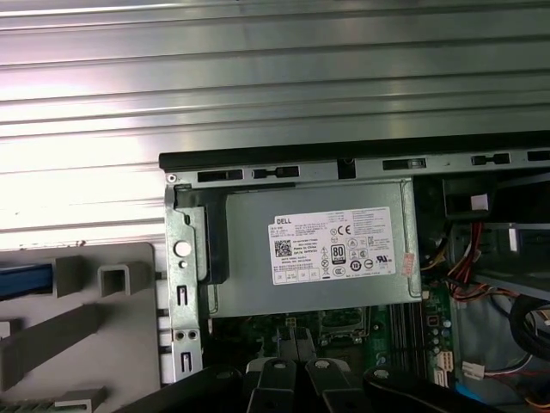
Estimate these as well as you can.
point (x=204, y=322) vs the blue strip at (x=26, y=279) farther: the blue strip at (x=26, y=279)
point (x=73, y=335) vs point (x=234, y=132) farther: point (x=234, y=132)
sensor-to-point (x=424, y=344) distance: 35 centimeters
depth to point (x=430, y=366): 35 centimeters
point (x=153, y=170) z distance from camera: 37 centimeters
